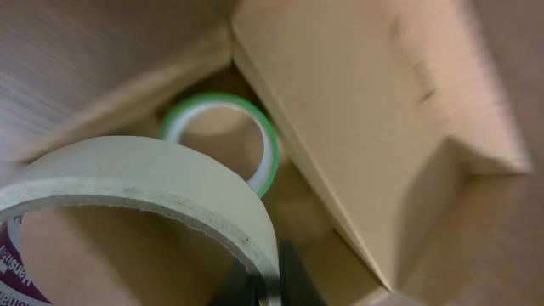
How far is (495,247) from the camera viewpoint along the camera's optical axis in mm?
306

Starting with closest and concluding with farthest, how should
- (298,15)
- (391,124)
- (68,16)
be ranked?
(298,15), (391,124), (68,16)

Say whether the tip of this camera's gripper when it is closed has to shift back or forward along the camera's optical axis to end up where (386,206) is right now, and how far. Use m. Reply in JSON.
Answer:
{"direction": "forward", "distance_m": 0.096}

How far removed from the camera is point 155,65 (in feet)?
0.79

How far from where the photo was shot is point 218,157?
0.26 metres

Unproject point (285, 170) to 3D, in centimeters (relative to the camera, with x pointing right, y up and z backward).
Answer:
(1.5, -1.8, -26.6)

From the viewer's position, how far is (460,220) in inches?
8.26

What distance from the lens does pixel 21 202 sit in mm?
63

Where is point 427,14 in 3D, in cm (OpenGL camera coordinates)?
(11.4, 10.0, -19.8)

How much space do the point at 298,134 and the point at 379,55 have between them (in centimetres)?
9.4

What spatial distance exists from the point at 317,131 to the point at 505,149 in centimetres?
15.6

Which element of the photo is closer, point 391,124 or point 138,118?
point 391,124

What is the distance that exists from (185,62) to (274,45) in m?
0.11

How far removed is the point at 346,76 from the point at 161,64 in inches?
6.20

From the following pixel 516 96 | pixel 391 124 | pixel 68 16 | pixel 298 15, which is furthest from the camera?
pixel 516 96

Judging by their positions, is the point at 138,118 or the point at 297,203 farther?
the point at 297,203

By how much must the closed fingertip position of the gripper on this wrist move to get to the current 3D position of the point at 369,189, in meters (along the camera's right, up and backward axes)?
(0.068, 0.010, -0.091)

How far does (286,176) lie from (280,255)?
0.618 ft

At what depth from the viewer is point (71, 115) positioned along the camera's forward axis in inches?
9.29

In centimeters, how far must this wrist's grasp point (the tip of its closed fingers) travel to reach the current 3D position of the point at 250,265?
2.4

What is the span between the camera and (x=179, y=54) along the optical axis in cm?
24.0

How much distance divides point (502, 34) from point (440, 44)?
0.439 ft

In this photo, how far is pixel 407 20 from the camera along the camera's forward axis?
0.21 metres

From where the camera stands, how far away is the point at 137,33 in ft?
0.77

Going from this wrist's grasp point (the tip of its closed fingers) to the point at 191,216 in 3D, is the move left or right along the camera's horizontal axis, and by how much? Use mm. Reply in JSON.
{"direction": "left", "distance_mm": 18}

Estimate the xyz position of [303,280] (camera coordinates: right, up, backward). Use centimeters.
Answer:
(0.8, -3.0, -6.5)
